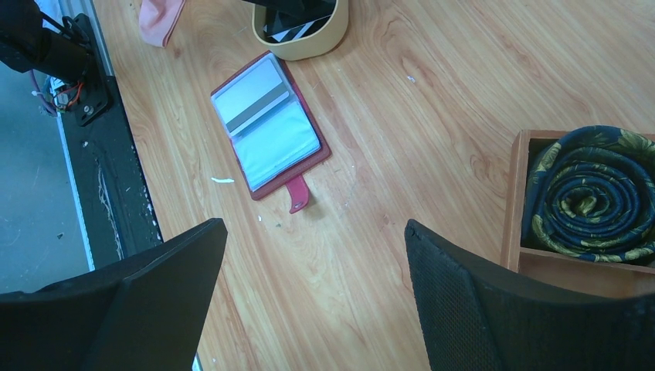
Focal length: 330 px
### Do your fingertips sit right of the dark blue patterned cloth at x=590, y=188? (yes/no)
No

### With the dark blue patterned cloth at x=590, y=188 as the goal, is the required motion of the red card holder at x=290, y=178 to the left or to the right in the image?
Right

### i need to know: does the red card holder at x=290, y=178 go farther from the camera or closer to the camera when it's moved to the dark blue patterned cloth at x=590, y=188?
Closer

